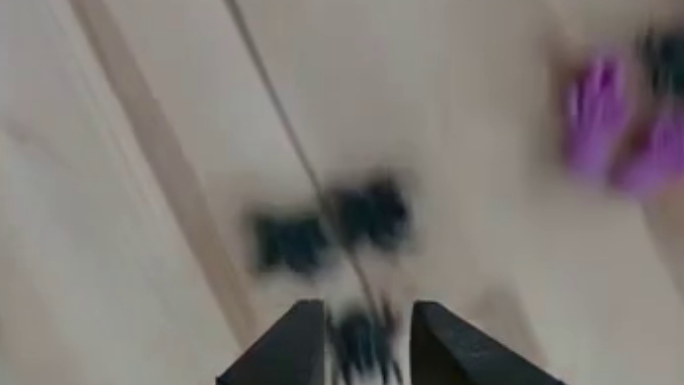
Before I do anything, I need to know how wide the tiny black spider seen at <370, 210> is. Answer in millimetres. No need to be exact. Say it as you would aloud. twenty-two millimetres
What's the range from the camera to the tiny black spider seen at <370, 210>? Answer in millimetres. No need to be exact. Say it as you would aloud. one hundred ninety-six millimetres
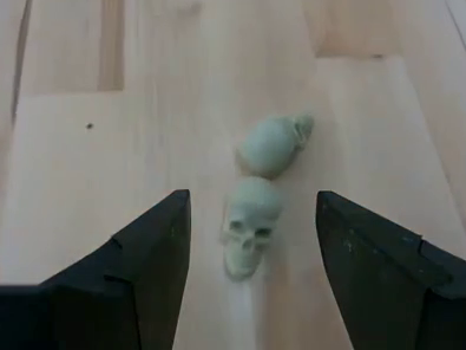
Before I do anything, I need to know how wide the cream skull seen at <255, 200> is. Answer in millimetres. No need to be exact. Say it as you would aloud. seventeen millimetres
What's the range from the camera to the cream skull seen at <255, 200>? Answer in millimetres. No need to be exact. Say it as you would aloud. one hundred thirty-five millimetres
